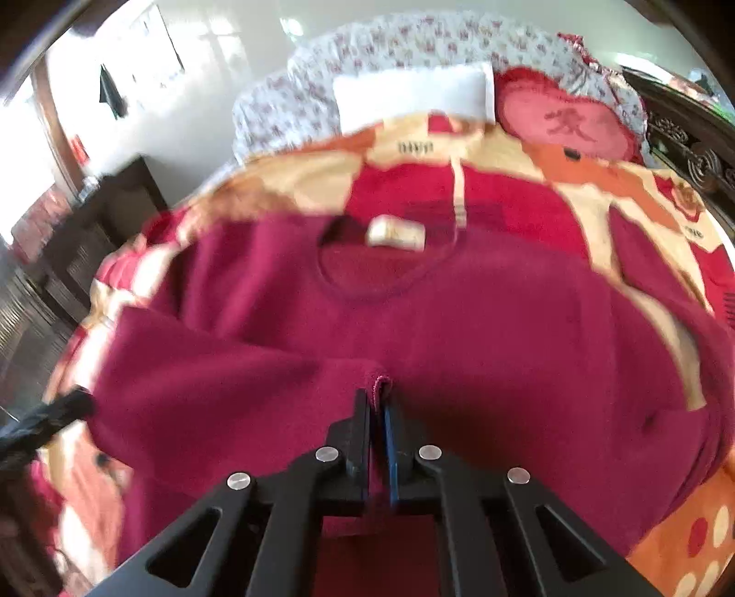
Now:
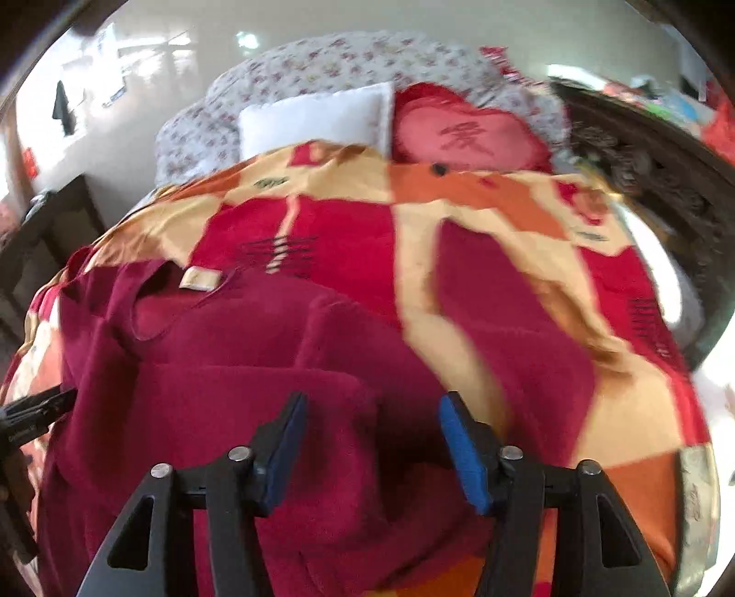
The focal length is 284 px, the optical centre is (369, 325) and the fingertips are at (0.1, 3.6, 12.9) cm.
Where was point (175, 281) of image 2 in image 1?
[354, 237]
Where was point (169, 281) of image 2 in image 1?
[342, 236]
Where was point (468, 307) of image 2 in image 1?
[659, 288]
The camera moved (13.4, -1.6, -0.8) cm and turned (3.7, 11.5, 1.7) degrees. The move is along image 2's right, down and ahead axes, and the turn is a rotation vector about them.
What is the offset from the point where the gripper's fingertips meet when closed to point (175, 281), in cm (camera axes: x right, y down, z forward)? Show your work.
Same point in image 1: (354, 237)
Lens distortion: too large to triangulate
Depth ~ 23.1 cm
Right of the camera ~ -19.2 cm
Down from the camera ~ -4.4 cm
From the fingertips = (right, down, depth) - fingertips = (-19.2, -4.4, 23.1) - (0.1, 3.6, 12.9) = (-19.3, -8.0, 10.2) cm
If I closed now, would that point be between the fingertips? no
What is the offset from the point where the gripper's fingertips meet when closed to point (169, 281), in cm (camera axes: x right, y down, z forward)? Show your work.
Same point in image 1: (342, 236)
Lens distortion: too large to triangulate
Depth ~ 22.8 cm
Right of the camera ~ -19.9 cm
Down from the camera ~ -4.4 cm
From the fingertips = (right, down, depth) - fingertips = (-19.9, -4.4, 22.8) - (0.1, 3.6, 12.9) = (-20.0, -8.0, 9.9) cm
If I closed now, would that point be between the fingertips? no
